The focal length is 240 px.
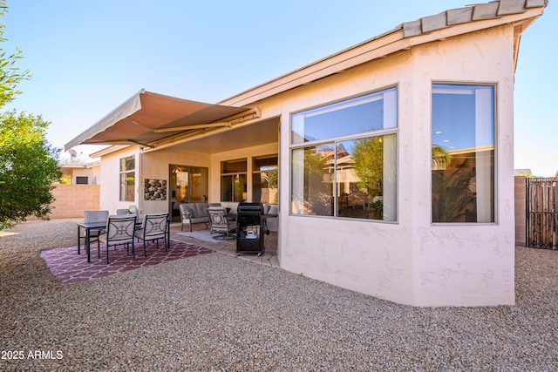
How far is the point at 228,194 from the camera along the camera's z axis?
11016mm

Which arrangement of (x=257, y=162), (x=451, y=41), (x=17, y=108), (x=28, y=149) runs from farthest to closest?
(x=257, y=162) → (x=17, y=108) → (x=28, y=149) → (x=451, y=41)

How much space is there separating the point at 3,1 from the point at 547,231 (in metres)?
11.1

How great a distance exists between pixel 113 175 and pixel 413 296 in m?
13.1

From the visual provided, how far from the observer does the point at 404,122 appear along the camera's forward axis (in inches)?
126

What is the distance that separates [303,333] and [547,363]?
2.11 m

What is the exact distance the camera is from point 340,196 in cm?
392

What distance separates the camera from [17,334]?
7.86 feet

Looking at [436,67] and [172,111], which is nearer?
[436,67]

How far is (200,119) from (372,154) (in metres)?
4.25

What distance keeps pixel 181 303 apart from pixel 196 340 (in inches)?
36.4

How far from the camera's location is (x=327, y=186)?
412 cm

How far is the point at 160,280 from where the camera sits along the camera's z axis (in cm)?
394

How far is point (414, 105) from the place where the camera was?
313 centimetres

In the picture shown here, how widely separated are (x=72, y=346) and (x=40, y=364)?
0.25 meters

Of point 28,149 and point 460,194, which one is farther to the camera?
point 28,149

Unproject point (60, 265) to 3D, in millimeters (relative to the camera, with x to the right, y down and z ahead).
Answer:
(-4345, 1578, 4738)

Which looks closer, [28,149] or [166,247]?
[28,149]

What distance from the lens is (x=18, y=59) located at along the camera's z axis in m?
2.45

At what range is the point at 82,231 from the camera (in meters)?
8.33

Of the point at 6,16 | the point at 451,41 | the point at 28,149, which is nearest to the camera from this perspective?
the point at 6,16

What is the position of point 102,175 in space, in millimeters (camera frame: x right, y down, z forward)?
(-9381, -556, 12656)

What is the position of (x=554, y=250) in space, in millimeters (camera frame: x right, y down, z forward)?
(7358, 1720, 6352)
